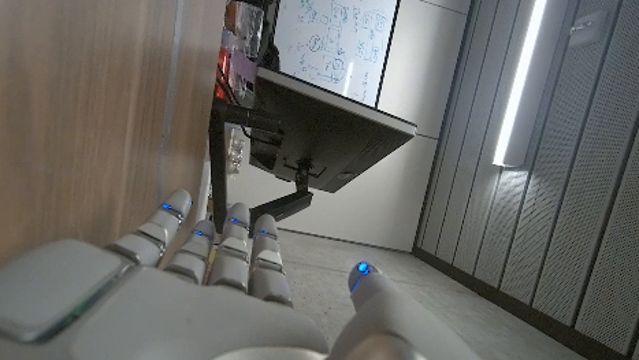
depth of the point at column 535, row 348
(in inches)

49.7

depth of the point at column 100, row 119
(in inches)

6.2

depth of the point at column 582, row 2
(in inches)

67.2

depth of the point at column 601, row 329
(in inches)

50.6

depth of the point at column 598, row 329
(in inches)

50.9

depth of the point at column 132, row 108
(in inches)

7.8

